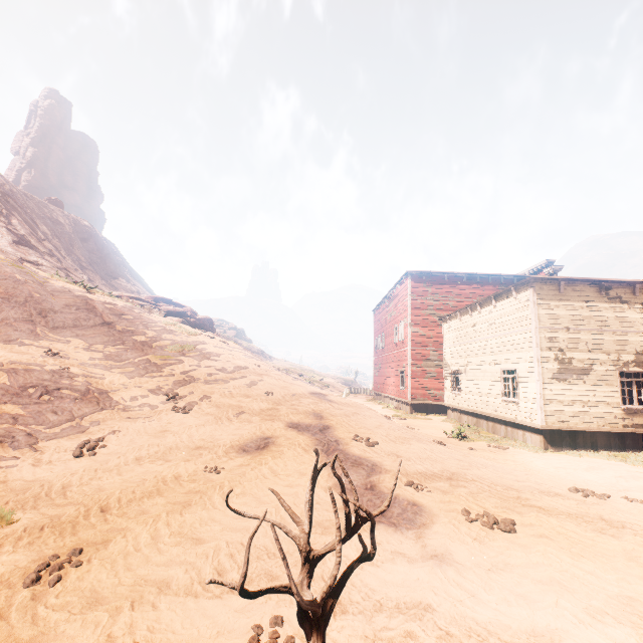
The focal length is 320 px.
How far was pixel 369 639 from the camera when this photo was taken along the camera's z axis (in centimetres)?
320

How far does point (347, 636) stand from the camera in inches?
127

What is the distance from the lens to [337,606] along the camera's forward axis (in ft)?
12.0

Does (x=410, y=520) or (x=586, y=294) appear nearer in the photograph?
(x=410, y=520)

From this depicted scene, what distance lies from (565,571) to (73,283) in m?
22.8

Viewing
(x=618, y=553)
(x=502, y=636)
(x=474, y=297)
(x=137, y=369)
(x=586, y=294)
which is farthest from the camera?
(x=474, y=297)

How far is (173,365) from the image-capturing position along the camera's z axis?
13.4 metres

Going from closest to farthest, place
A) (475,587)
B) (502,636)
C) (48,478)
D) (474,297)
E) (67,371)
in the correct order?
(502,636), (475,587), (48,478), (67,371), (474,297)

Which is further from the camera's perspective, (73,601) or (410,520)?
(410,520)

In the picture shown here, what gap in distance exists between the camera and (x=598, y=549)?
516cm

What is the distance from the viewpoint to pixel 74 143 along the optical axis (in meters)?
73.1

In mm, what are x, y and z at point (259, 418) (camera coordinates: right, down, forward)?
(-1967, 3086, 10234)

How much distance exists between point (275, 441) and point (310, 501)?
6.52 meters

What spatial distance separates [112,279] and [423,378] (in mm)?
56212

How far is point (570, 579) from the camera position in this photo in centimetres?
434

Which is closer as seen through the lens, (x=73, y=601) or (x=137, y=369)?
(x=73, y=601)

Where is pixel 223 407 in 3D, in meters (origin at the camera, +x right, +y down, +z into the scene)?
(-3.27, 2.87, 10.74)

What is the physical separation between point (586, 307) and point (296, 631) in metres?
16.1

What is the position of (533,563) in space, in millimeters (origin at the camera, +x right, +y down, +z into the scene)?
(3111, 3538, 4707)

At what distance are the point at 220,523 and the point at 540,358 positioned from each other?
1364 cm

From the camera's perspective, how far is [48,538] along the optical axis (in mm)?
4723

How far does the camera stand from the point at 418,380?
968 inches

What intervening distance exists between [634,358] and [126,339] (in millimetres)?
22001
